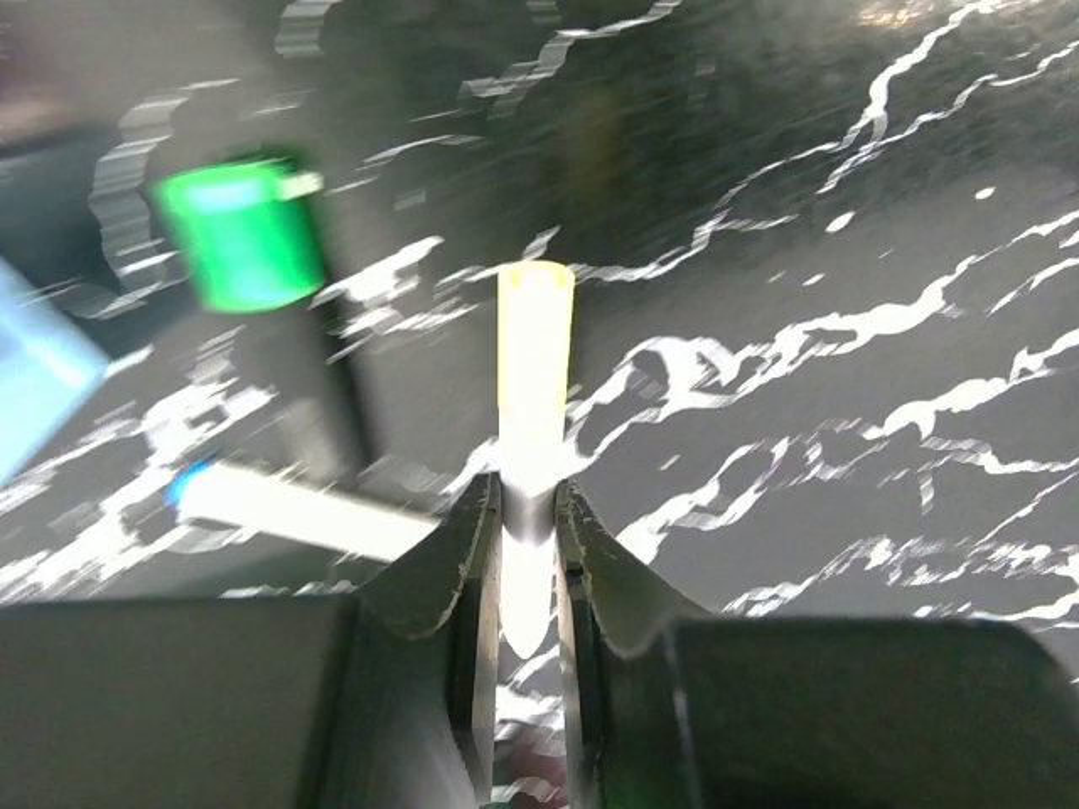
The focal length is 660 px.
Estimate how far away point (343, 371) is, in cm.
19.7
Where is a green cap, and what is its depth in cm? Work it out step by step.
Position in the image: (238, 219)
Edge pixels: (229, 165), (251, 311)
Span in pixels = sqrt((251 - 229)^2 + (311 - 165)^2) = 148 px
Physical span ≈ 3.6 cm
Depth = focal length * physical span / span in pixels = 660 * 3.6 / 148 = 16.1 cm
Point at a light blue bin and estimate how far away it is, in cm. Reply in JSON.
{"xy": [54, 369], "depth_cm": 20.7}
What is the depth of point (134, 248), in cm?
18.4
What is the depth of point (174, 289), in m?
0.191
